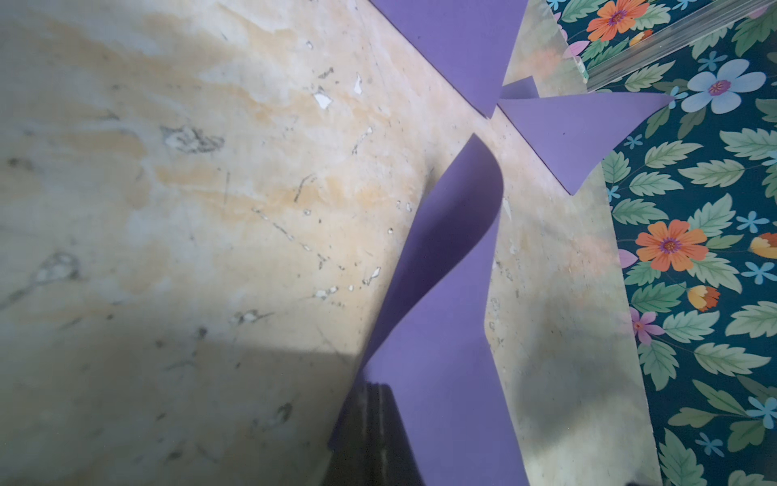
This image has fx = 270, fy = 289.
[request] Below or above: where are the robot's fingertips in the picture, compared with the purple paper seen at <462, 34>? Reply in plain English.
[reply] The robot's fingertips appear below the purple paper seen at <462, 34> in the picture.
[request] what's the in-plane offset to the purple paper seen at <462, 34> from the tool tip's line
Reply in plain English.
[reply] The sideways and vertical offset from the gripper's axis to the purple paper seen at <462, 34> is 5.3 cm right and 12.0 cm up.
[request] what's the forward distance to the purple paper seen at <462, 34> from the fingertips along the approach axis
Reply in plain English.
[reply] The fingertips would draw even with the purple paper seen at <462, 34> after a forward move of 14.1 cm.
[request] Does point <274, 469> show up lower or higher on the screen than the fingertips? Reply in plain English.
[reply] In the picture, point <274, 469> appears lower than the fingertips.
